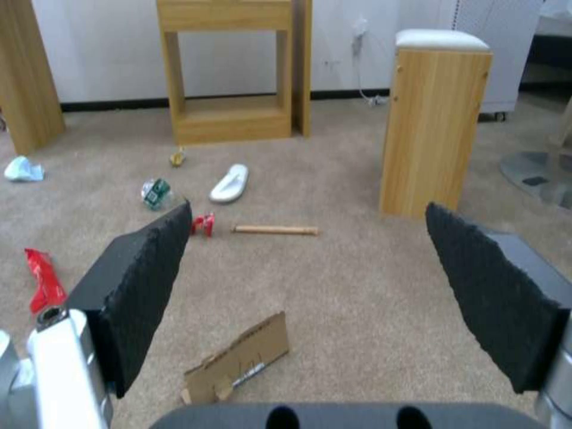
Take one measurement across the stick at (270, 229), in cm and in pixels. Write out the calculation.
Physical span ≈ 26.1 cm
Opposite edges: (232, 228), (318, 231)
Span in the image = √((318 - 232)² + (231 - 228)²) = 86 px
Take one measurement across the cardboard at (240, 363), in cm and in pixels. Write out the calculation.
Physical span ≈ 6.8 cm
Opposite edges: (228, 346), (250, 377)
Span in the image = √((250 - 228)² + (377 - 346)²) = 38 px
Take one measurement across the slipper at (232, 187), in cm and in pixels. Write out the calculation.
Physical span ≈ 9.2 cm
Opposite edges: (222, 178), (241, 194)
Span in the image = √((241 - 222)² + (194 - 178)²) = 25 px
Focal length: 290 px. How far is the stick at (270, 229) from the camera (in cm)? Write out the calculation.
Depth = focal length × physical span / span in the image = 290 × 26.1 / 86 = 88.0 cm
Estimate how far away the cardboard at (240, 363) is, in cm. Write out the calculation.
Depth = focal length × physical span / span in the image = 290 × 6.8 / 38 = 51.9 cm
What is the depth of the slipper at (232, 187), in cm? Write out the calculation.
Depth = focal length × physical span / span in the image = 290 × 9.2 / 25 = 106.7 cm
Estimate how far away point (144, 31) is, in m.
1.78
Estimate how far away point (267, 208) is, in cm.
97.6
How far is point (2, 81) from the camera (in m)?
1.20
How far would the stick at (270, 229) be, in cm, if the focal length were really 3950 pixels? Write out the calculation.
Depth = focal length × physical span / span in the image = 3950 × 26.1 / 86 = 1198.8 cm
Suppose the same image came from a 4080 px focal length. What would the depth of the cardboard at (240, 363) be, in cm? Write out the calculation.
Depth = focal length × physical span / span in the image = 4080 × 6.8 / 38 = 730.1 cm
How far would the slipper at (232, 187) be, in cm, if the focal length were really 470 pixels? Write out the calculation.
Depth = focal length × physical span / span in the image = 470 × 9.2 / 25 = 173.0 cm
